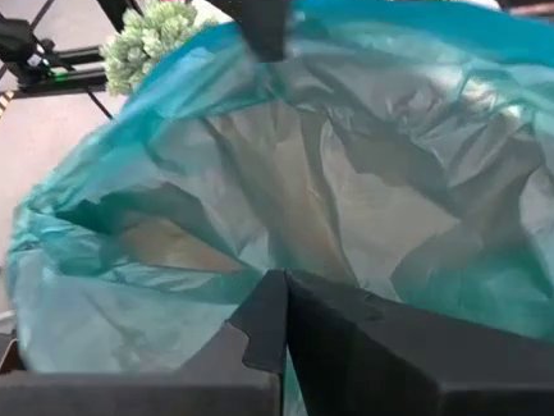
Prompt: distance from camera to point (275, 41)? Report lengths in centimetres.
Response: The camera is 16.1 centimetres from point (275, 41).

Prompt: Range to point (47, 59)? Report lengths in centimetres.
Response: About 67.7 centimetres from the camera.

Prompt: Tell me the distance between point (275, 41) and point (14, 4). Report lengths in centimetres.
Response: Estimated: 337.7 centimetres.

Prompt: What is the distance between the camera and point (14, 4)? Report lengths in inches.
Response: Around 105.9 inches.

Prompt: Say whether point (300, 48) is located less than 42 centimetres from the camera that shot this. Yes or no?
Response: Yes.

